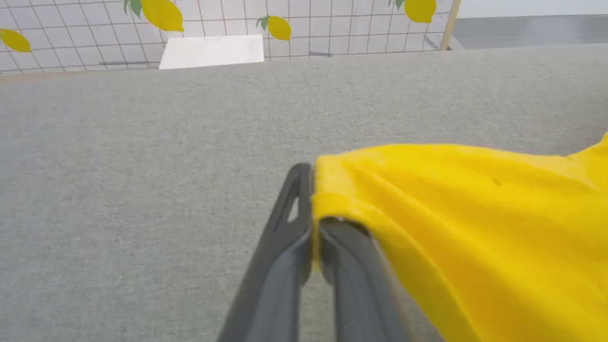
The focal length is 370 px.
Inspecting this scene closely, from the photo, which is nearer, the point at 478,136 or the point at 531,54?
the point at 478,136

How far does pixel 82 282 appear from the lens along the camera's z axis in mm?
207

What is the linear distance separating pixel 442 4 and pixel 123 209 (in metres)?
0.86

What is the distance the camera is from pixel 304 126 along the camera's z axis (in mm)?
294

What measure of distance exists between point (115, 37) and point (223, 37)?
24.1 centimetres

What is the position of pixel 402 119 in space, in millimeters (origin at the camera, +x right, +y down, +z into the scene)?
(81, -43, 300)

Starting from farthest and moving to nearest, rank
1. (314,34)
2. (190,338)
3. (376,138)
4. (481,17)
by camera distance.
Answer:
1. (481,17)
2. (314,34)
3. (376,138)
4. (190,338)

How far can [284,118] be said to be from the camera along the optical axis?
0.994 ft

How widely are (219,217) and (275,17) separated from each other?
2.289ft

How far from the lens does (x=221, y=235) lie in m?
0.23

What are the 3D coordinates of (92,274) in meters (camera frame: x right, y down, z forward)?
(-0.121, 0.059, 0.210)

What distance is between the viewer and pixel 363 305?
65mm

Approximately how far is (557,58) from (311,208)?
43.1cm

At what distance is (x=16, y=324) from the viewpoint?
193 millimetres

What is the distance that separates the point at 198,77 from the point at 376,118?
17.8 cm

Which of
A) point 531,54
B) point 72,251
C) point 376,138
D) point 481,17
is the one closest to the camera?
point 72,251

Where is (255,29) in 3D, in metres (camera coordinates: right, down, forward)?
(-0.113, -0.330, 0.833)

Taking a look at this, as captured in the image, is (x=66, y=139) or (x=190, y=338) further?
(x=66, y=139)

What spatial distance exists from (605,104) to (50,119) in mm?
492

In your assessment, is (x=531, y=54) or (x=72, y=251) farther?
(x=531, y=54)

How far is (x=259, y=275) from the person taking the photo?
0.07 meters

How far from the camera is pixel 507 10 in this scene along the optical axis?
42.29 inches

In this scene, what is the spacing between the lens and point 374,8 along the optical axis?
0.83 meters
